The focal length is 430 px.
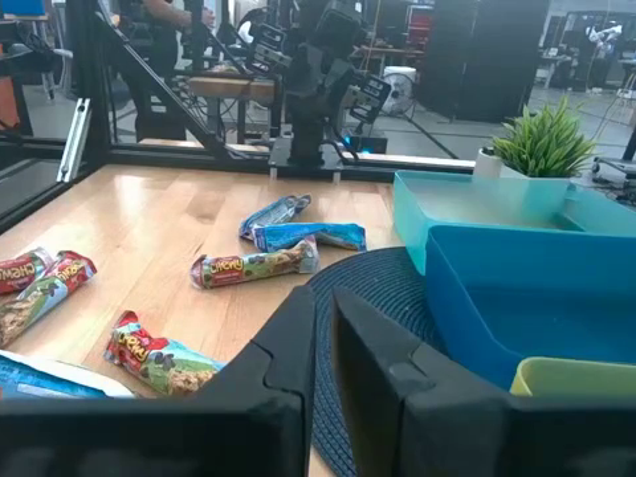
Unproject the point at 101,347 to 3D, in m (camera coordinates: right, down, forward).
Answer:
(-0.170, 0.086, 0.322)

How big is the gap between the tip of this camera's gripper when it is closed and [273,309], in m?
0.291

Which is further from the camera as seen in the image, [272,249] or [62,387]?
[272,249]

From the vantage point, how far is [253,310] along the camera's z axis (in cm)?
38.8

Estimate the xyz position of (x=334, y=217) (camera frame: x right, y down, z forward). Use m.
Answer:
(0.022, -0.029, 0.607)

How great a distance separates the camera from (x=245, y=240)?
516 millimetres

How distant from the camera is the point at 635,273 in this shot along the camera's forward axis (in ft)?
1.472

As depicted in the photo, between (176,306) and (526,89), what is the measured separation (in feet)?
18.638

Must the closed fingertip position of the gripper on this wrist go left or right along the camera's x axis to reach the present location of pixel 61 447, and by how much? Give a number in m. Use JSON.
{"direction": "left", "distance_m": 0.023}

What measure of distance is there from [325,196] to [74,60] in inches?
18.41

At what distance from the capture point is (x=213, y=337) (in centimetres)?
35.0

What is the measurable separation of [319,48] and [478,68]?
5.219 meters

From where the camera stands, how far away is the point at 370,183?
0.769 m

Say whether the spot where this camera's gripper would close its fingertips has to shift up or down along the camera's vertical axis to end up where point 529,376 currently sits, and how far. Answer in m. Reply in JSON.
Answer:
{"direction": "down", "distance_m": 0.061}

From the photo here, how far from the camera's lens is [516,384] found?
0.800 ft

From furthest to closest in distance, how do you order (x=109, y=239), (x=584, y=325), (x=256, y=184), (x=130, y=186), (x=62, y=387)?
1. (x=256, y=184)
2. (x=130, y=186)
3. (x=109, y=239)
4. (x=584, y=325)
5. (x=62, y=387)

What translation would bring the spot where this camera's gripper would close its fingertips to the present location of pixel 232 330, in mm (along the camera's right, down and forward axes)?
(-76, 60, 250)

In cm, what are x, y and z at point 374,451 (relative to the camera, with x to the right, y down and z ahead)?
(1.0, 3.7, 7.6)

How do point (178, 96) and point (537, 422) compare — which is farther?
point (178, 96)

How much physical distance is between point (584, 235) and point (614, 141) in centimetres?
570.3

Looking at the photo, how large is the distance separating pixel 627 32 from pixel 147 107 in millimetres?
5749

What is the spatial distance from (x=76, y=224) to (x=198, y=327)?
271mm

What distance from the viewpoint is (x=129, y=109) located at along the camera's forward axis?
2.383 feet

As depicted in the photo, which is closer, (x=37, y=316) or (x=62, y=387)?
(x=62, y=387)

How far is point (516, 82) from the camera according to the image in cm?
511.7

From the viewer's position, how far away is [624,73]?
4.888 metres

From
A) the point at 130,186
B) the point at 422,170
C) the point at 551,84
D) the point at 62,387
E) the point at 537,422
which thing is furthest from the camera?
the point at 551,84
